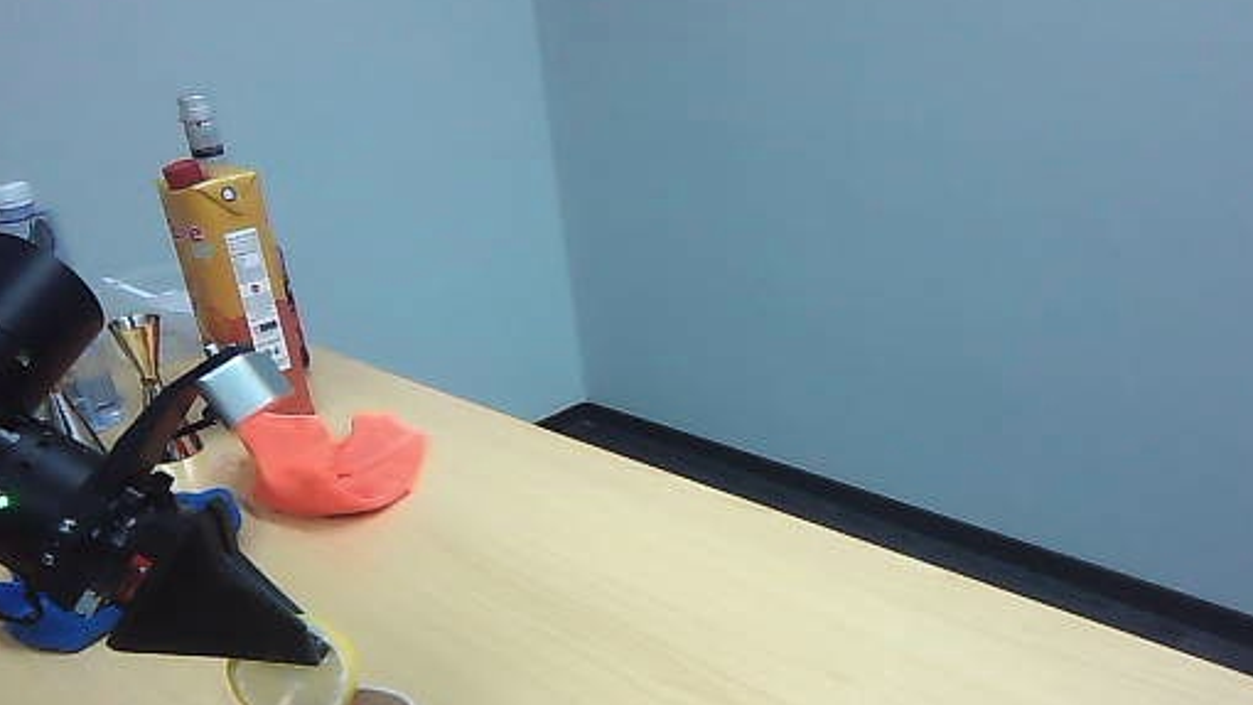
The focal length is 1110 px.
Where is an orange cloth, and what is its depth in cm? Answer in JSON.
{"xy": [310, 475], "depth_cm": 85.7}
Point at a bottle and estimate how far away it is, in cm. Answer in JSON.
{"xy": [87, 389], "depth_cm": 104.4}
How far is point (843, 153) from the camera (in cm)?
200.3
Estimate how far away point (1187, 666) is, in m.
0.61
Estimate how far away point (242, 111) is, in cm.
206.6
